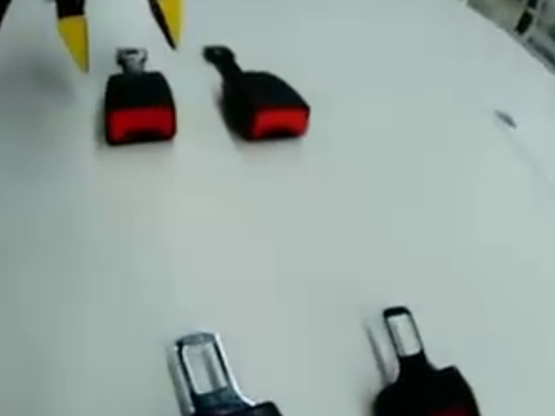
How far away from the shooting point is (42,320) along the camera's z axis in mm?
170

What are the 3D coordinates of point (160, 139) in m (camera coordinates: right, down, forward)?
(-0.080, -0.050, 0.272)

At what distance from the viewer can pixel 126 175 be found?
0.25 metres

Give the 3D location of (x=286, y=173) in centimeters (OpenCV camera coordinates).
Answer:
(0.6, -2.4, 28.2)

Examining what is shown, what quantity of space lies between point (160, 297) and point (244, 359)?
0.05m

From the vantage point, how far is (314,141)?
1.035 ft

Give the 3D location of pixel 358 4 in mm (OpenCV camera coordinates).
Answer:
(157, -363, 643)

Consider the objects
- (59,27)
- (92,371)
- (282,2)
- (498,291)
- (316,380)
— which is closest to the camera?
(92,371)

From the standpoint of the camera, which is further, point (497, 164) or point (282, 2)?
point (282, 2)

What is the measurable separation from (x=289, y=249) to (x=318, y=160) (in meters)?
0.09

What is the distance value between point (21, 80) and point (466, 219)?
1.323ft

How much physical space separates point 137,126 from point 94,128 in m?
0.04

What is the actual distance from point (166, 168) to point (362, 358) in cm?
17.0

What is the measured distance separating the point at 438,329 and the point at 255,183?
0.492 ft

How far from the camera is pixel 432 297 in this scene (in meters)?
0.24

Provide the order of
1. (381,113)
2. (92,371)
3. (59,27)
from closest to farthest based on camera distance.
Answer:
1. (92,371)
2. (59,27)
3. (381,113)

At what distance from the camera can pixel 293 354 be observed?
193mm

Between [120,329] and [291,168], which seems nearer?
[120,329]

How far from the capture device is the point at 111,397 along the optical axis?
15.5cm

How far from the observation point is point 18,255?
0.624 feet

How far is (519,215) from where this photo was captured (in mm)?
336

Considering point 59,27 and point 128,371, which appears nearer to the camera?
point 128,371

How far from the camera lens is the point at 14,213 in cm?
20.8
